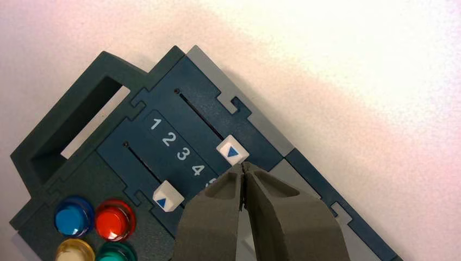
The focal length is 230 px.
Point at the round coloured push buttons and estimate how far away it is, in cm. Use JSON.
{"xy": [112, 222], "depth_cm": 16.6}
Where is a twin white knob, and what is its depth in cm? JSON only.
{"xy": [166, 197], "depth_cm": 15.4}
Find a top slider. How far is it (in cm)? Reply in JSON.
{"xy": [233, 150], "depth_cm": 15.4}
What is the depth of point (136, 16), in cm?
25.3
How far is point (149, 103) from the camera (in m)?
0.166
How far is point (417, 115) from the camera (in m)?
0.230
